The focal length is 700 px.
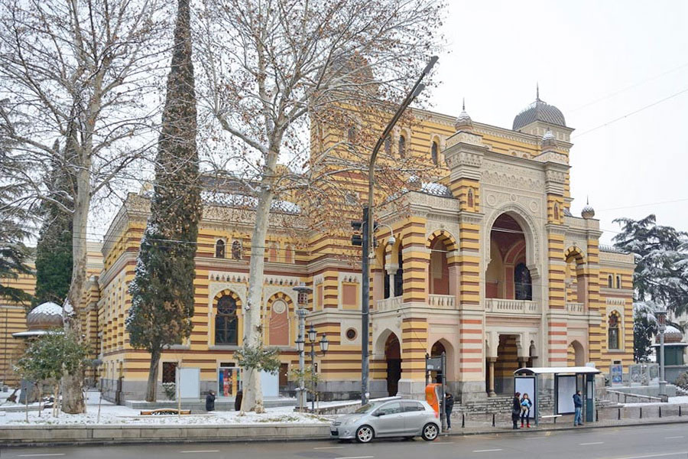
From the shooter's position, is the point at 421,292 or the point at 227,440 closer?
the point at 227,440

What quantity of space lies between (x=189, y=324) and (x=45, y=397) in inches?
319

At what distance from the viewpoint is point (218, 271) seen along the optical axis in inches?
1502

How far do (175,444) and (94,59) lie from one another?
1189cm

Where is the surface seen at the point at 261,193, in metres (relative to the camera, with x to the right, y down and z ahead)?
(-2.80, -1.24, 23.73)

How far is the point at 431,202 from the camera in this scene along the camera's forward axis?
114 ft

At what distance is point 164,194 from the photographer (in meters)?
27.9

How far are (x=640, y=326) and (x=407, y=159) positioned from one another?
136 feet

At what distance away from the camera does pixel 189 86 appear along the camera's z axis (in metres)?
23.7

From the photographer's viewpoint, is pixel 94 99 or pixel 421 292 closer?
pixel 94 99

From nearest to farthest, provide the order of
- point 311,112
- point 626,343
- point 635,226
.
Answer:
point 311,112 < point 626,343 < point 635,226

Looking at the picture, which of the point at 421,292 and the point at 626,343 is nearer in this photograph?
the point at 421,292

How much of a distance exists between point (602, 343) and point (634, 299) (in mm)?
13866

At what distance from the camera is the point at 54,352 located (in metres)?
20.9

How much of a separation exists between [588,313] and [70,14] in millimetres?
30751

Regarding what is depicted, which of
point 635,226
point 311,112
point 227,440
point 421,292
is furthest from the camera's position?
point 635,226

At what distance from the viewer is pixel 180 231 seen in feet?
108

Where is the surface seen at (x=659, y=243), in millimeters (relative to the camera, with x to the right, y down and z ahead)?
(28545, 1280, 63094)

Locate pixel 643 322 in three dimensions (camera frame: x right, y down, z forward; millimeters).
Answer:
(25066, 7779, 58375)

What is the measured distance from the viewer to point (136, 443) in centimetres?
1936

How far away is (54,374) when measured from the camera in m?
21.0

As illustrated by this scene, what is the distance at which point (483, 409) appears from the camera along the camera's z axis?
33844mm

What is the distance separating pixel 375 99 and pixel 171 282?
47.2ft
